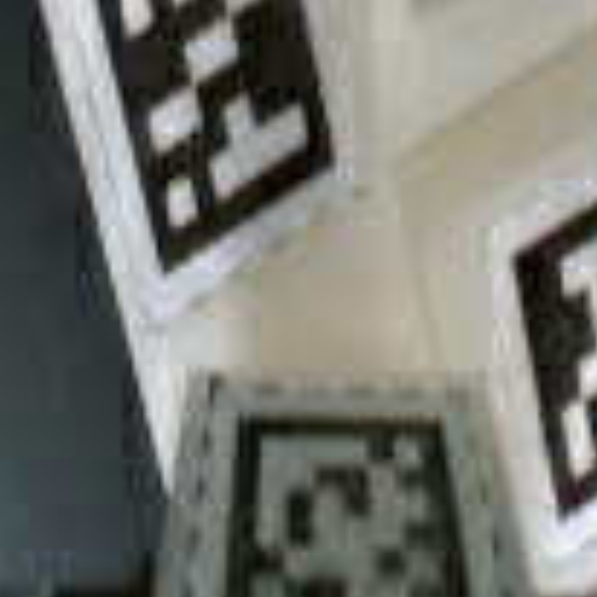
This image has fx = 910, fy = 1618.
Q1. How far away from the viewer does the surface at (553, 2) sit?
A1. 4.0 inches.

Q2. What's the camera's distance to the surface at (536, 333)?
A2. 4.0 inches.

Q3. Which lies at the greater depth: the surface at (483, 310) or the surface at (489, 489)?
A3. The surface at (483, 310).

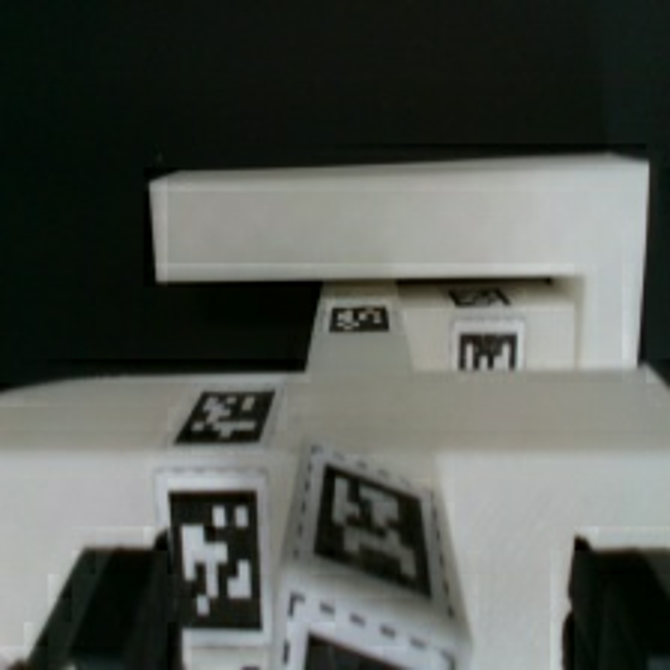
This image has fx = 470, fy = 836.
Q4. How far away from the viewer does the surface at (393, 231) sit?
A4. 6.3 inches.

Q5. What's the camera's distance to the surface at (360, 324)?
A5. 6.2 inches.

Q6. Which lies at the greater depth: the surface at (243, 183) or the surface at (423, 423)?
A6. The surface at (243, 183).

